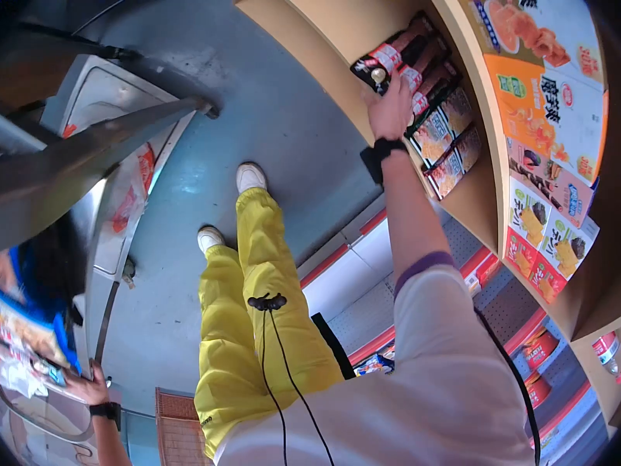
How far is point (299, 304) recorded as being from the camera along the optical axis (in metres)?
0.50

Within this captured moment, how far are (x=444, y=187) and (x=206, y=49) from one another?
88.9 cm

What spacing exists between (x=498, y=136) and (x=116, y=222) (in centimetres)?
93.1

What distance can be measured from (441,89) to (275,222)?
2.088 ft

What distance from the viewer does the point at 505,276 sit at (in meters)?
0.83

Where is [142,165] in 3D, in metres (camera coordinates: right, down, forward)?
(-0.456, -0.187, 0.511)

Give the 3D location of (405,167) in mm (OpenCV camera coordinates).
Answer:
(139, -95, 320)

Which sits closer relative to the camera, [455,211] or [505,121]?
[505,121]

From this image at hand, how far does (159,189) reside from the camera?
77.3cm

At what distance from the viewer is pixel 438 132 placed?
52.8cm

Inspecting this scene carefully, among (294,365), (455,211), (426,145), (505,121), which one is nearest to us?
(505,121)

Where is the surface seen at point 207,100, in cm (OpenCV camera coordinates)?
(-29.2, -38.0, 56.0)

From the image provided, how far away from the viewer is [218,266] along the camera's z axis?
85.6 cm

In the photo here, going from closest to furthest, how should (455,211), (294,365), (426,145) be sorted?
(294,365) → (426,145) → (455,211)

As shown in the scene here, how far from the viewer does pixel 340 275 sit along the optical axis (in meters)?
1.07

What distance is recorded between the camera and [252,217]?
0.77 meters

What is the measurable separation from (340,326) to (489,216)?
0.95 meters

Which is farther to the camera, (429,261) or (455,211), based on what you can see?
(455,211)

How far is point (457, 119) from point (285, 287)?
0.64m

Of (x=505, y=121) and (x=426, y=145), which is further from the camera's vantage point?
(x=426, y=145)

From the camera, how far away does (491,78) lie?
0.17 metres

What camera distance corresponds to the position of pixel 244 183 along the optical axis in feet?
2.63

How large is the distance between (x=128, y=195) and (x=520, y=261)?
3.469 ft
